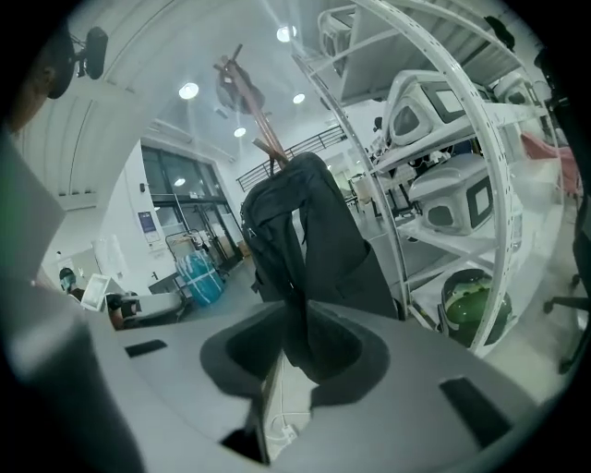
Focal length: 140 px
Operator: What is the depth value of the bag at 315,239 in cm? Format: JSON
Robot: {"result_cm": 23}
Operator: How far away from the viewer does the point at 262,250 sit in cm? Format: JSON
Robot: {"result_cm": 34}
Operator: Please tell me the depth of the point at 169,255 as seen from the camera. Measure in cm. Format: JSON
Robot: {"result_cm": 230}
